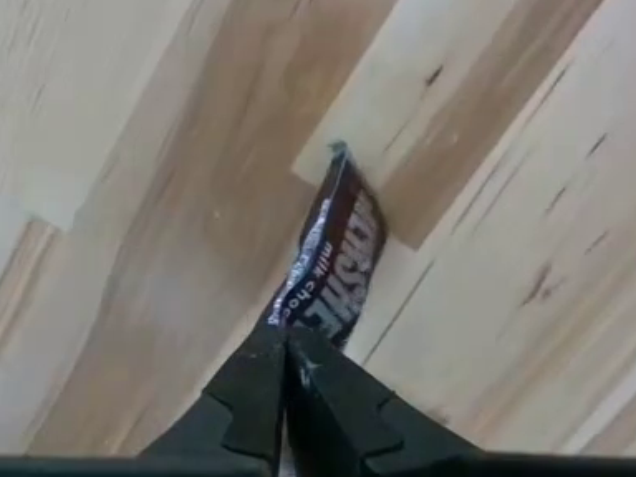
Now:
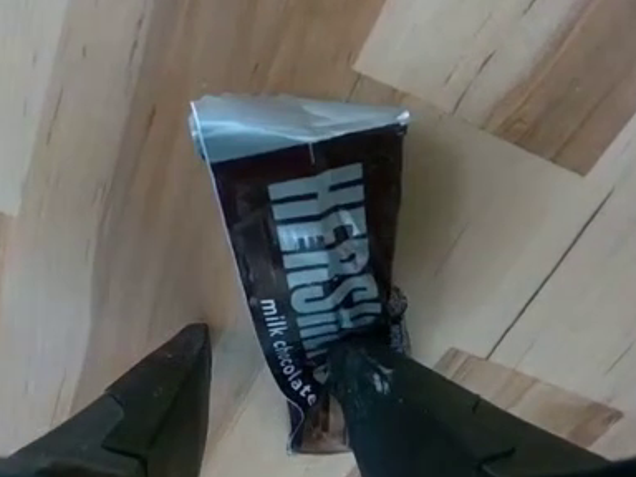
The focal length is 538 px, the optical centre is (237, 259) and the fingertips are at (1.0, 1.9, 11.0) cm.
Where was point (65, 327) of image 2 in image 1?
[77, 313]
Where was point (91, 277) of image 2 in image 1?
[105, 285]
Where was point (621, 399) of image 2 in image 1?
[451, 407]
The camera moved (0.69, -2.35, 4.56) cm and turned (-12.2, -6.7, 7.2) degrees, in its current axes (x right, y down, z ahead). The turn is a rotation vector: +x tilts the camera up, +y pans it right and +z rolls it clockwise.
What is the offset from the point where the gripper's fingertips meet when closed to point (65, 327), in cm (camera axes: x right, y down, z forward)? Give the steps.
Same point in image 1: (77, 313)
Lens distortion: small
Without the rotation = (77, 313) rotated by (12.2, 6.7, -7.2) degrees = (144, 214)
Parallax in y = 214 - 327 = -113 px
Pixels from centre = 214 - 259 = -45 px
Depth = (focal length × move down - pixels from centre × move ahead) / parallax = (538 × (-2.35) - (-45) × 4.56) / (-113) = (-1264.3 - (-205.2)) / (-113) = -1059.1 / (-113) = 9.4 cm
Right of the camera = (x - centre x) × depth / focal length = (65 - 237) × 9.4 / 538 = -3.0 cm
Down from the camera = (y - centre y) × depth / focal length = (327 - 259) × 9.4 / 538 = 1.2 cm
From the fingertips = (right, down, depth) - fingertips = (-3.0, 1.2, 9.4) - (1.0, 1.9, 11.0) = (-4.0, -0.7, -1.6) cm
Between the fingers? maybe
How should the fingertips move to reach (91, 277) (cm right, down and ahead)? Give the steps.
Same point in image 1: (105, 285)
Lens distortion: small
Without the rotation = (105, 285) rotated by (12.2, 6.7, -7.2) degrees = (166, 183)
Parallax in y = 183 - 277 = -94 px
Pixels from centre = 183 - 259 = -76 px
Depth = (focal length × move down - pixels from centre × move ahead) / parallax = (538 × (-2.35) - (-76) × 4.56) / (-94) = (-1264.3 - (-346.56)) / (-94) = -917.74 / (-94) = 9.8 cm
Right of the camera = (x - centre x) × depth / focal length = (91 - 237) × 9.8 / 538 = -2.7 cm
Down from the camera = (y - centre y) × depth / focal length = (277 - 259) × 9.8 / 538 = 0.3 cm
From the fingertips = (right, down, depth) - fingertips = (-2.7, 0.3, 9.8) - (1.0, 1.9, 11.0) = (-3.7, -1.6, -1.2) cm
Between the fingers? no
